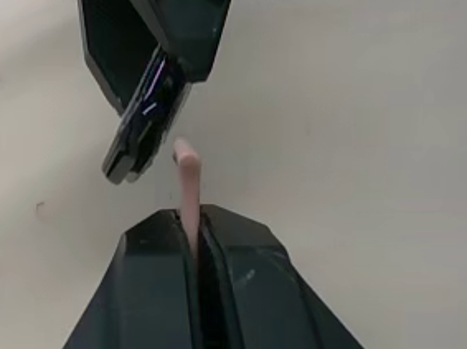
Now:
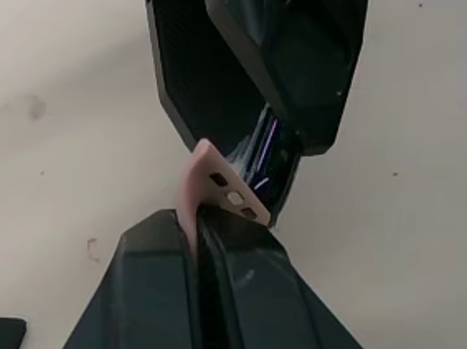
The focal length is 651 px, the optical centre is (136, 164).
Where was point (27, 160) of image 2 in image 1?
out of view
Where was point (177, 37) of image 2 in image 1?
[98, 6]
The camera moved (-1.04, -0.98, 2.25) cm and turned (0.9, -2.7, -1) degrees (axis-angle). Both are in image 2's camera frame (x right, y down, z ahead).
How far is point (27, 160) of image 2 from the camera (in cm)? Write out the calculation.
Match in image 1: out of view, so can't triangulate
Estimated depth ≈ 27.5 cm
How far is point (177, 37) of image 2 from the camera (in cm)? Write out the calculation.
Match in image 1: (98, 6)
Lens distortion: small
Corrected for the turn = (98, 6) rotated by (-0.9, 2.7, 1) degrees = (131, 17)
Disparity in x = 131 − 177 = -46 px
Pixels from centre = 131 − 136 = -5 px
Depth = (focal length × move right − pixels from centre × move ahead) ÷ disparity = (651 × (-1.04) − (-5) × 2.25) ÷ (-46) = (-677.04 − (-11.25)) ÷ (-46) = -665.79 ÷ (-46) = 14.5 cm
